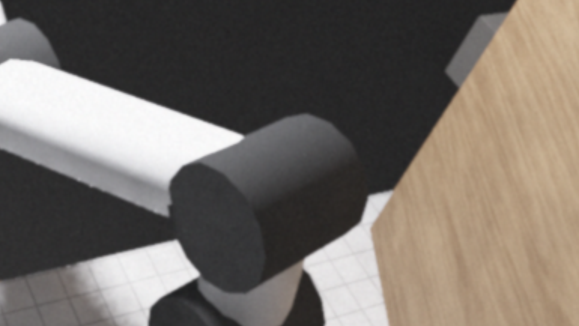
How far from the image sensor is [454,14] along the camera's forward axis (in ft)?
9.097

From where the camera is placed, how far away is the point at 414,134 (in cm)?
232.1

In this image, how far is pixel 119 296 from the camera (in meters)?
0.761

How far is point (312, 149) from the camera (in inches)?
20.66

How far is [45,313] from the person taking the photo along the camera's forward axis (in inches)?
28.53

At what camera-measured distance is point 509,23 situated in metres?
0.731

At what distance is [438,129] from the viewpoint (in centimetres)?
81.4

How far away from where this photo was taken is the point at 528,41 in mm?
700
